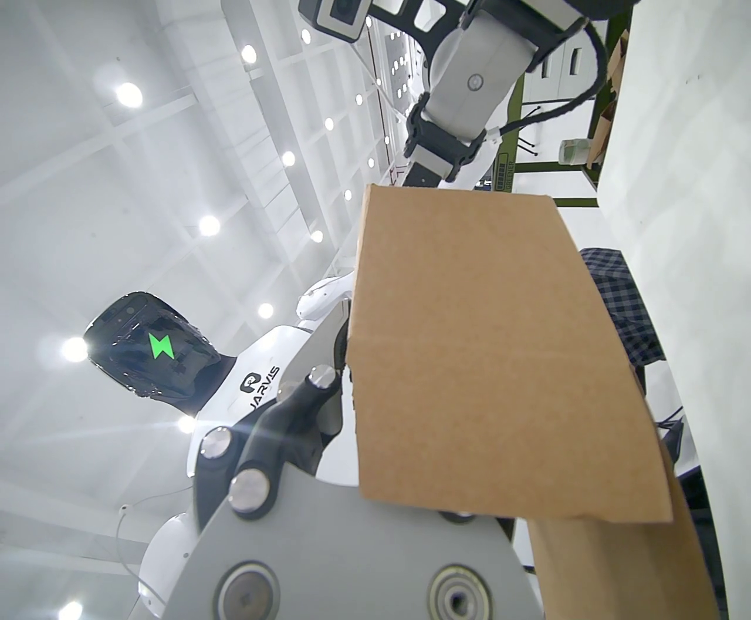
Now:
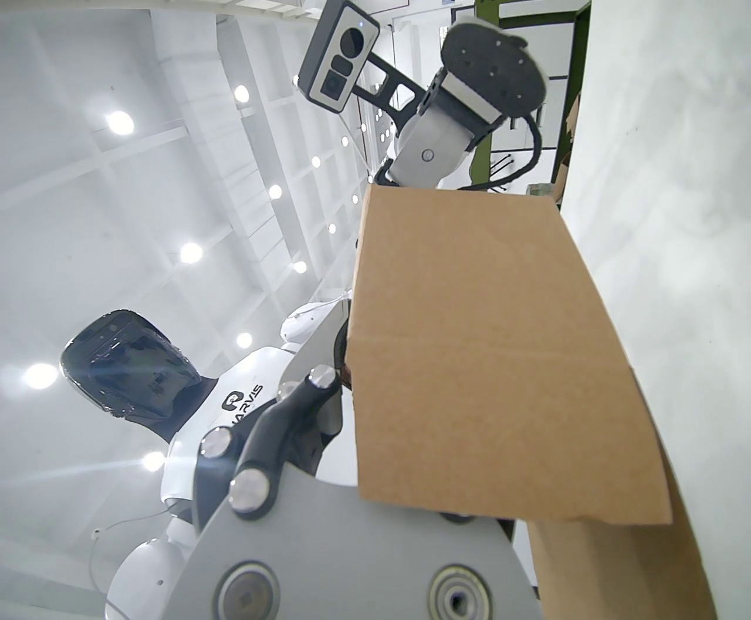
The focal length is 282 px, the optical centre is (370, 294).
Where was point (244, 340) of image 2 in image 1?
[265, 311]
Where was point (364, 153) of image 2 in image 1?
[380, 111]
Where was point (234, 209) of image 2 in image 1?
[248, 179]
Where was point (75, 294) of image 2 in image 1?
[102, 270]
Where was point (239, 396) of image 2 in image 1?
[257, 377]
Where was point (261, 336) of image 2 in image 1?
[282, 306]
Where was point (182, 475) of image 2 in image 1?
hidden
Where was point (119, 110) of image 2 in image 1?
[126, 81]
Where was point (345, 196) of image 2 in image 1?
[360, 160]
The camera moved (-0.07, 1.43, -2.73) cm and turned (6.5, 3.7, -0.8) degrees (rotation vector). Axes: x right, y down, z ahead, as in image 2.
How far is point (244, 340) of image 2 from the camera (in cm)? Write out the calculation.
In image 1: (265, 311)
Lens distortion: small
Corrected for the turn = (265, 311) rotated by (-6.5, -3.7, 0.8) degrees = (242, 343)
Parallax in y = 343 - 340 = 3 px, too small to triangulate
Depth: about 456.6 cm
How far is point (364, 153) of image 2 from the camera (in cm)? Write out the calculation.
In image 1: (380, 111)
Lens distortion: small
Corrected for the turn = (380, 111) rotated by (-6.5, -3.7, 0.8) degrees = (364, 154)
Parallax in y = 154 - 153 = 1 px, too small to triangulate
Depth: about 665.8 cm
